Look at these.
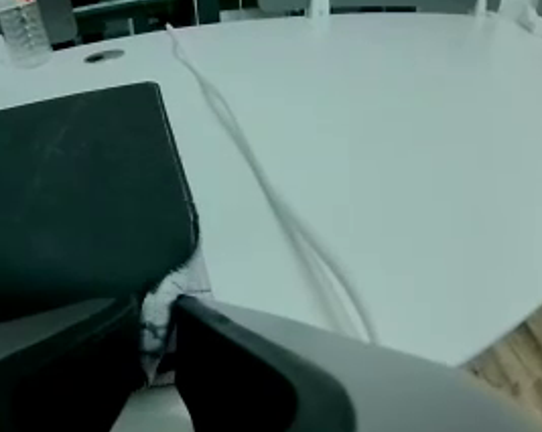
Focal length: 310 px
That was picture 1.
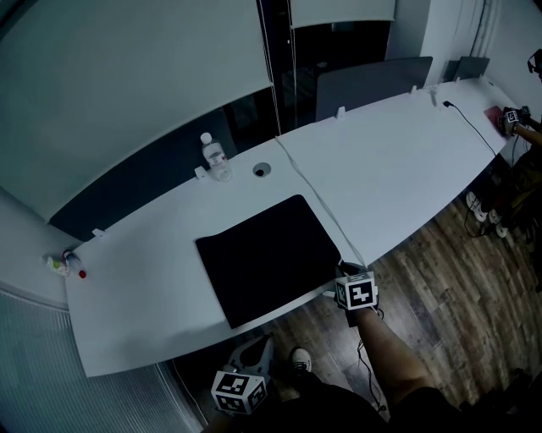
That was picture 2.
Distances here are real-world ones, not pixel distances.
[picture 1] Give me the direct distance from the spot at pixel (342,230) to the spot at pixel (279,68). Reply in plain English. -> In the real scene, the spot at pixel (342,230) and the spot at pixel (279,68) are separated by 24.3 cm, point to point.
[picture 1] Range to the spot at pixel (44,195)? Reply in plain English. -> The photo places the spot at pixel (44,195) at a depth of 16.4 cm.
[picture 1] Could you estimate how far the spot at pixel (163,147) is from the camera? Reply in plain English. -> The spot at pixel (163,147) sits 21.5 cm from the camera.
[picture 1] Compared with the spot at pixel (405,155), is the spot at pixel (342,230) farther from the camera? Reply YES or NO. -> NO.
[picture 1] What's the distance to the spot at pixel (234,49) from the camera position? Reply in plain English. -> The z-distance from the camera to the spot at pixel (234,49) is 38.8 cm.
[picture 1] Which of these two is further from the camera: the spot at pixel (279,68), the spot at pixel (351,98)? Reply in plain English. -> Depth comparison of the spot at pixel (279,68) and the spot at pixel (351,98): the farther is the spot at pixel (279,68).
